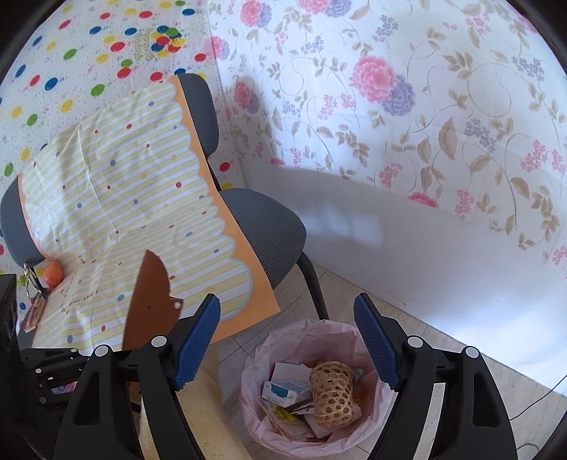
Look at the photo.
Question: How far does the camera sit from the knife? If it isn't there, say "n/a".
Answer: n/a

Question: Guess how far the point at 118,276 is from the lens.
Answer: 30.4cm

